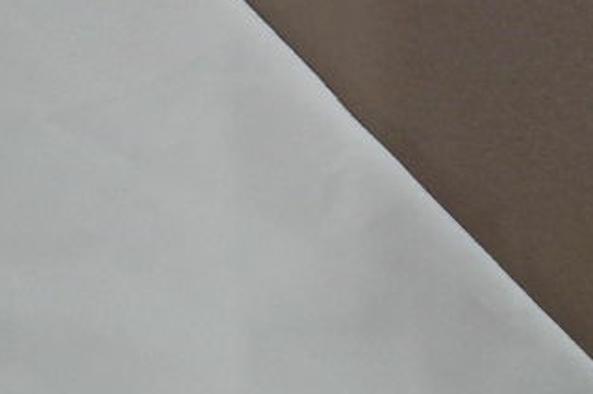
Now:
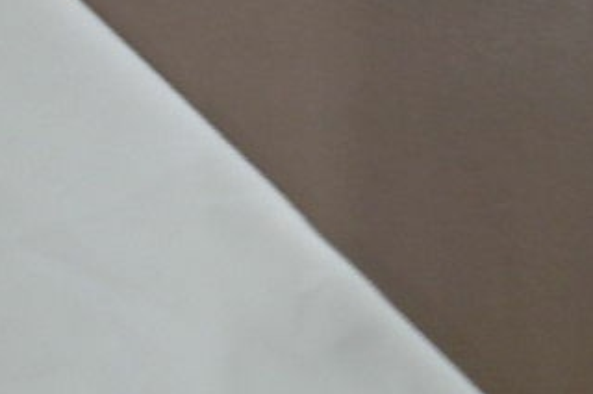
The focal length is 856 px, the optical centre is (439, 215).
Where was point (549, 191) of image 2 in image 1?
[588, 79]
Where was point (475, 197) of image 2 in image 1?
[512, 83]
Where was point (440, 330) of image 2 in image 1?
[470, 217]
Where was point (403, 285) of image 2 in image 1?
[435, 171]
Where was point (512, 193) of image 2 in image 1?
[550, 80]
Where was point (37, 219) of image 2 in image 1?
[70, 95]
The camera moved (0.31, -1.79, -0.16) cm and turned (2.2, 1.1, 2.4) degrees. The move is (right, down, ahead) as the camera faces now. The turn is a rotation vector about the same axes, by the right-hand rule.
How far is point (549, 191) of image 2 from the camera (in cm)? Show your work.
In image 1: (588, 79)
Lens distortion: small
Without the rotation = (588, 79) rotated by (-2.2, -1.1, -2.4) degrees = (565, 107)
Disparity in y = 107 - 191 = -84 px
Pixels from centre = 107 - 215 = -108 px
Depth = (focal length * move down - pixels from centre * move ahead) / disparity = (856 * (-1.79) - (-108) * (-0.16)) / (-84) = (-1532.24 - 17.28) / (-84) = -1549.52 / (-84) = 18.4 cm
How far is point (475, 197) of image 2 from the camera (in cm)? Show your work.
In image 1: (512, 83)
Lens distortion: small
Without the rotation = (512, 83) rotated by (-2.2, -1.1, -2.4) degrees = (490, 114)
Disparity in y = 114 - 197 = -83 px
Pixels from centre = 114 - 215 = -101 px
Depth = (focal length * move down - pixels from centre * move ahead) / disparity = (856 * (-1.79) - (-101) * (-0.16)) / (-83) = (-1532.24 - 16.16) / (-83) = -1548.4 / (-83) = 18.7 cm
